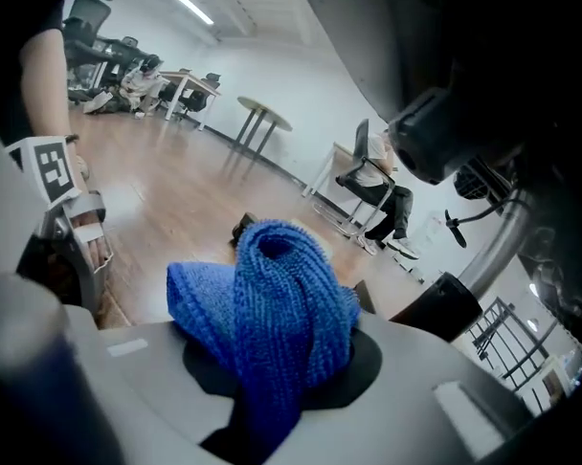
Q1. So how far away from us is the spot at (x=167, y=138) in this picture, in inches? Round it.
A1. About 30 inches.

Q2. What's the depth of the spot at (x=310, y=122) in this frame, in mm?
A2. That's 2133 millimetres.

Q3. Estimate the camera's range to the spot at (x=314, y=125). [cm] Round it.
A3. Close to 215 centimetres.

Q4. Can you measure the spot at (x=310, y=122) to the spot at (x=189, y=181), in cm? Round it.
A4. It comes to 249 centimetres.

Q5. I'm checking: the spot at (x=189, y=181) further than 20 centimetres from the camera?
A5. yes

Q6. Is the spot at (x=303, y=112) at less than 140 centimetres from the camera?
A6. no

